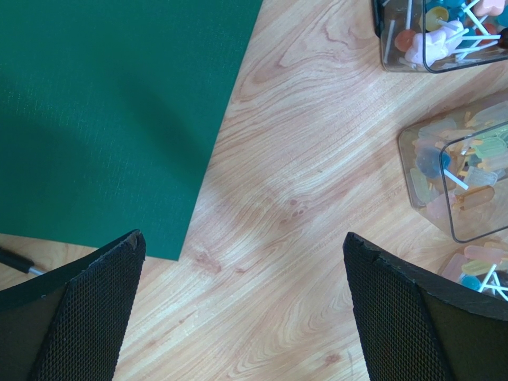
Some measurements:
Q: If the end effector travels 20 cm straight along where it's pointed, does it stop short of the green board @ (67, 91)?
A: no
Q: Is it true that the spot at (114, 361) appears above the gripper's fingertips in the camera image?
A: no
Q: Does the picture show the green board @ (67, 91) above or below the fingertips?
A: above
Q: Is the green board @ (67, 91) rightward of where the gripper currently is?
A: no
